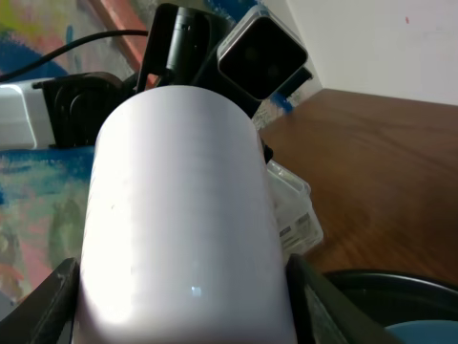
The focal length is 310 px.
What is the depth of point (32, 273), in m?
0.968
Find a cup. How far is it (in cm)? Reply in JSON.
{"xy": [176, 191], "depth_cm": 8.5}
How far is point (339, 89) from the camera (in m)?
0.846
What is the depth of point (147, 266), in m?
0.074
